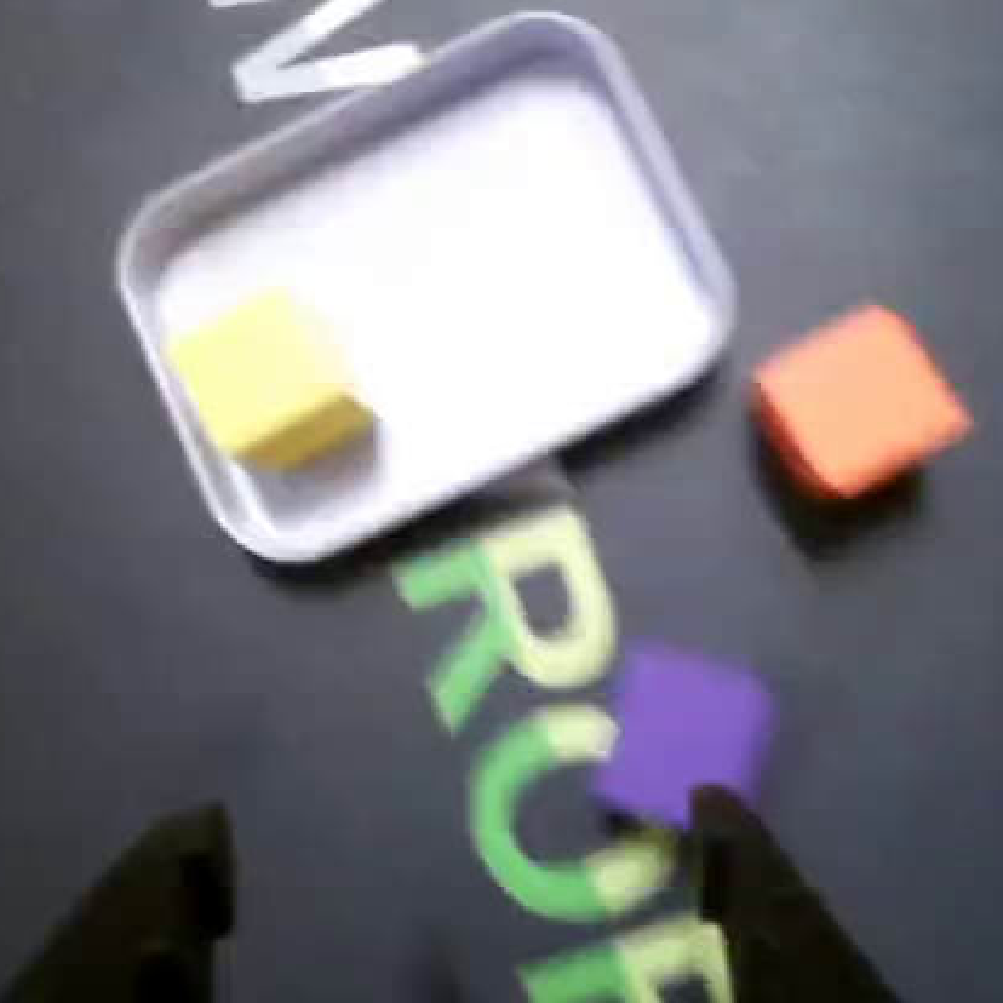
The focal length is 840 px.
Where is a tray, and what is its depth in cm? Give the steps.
Pixel: (648, 398)
Edge pixels: (166, 411), (676, 162)
Size in pixels = sqrt((676 - 166)^2 + (411 - 162)^2) = 568 px
True size ≈ 12.2 cm
Distance = focal length * true size / size in pixels = 840 * 12.2 / 568 = 18.0 cm
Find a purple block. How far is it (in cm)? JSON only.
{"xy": [681, 728], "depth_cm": 16.0}
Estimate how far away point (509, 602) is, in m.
0.185
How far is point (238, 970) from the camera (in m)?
0.184
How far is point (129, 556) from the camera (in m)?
0.186
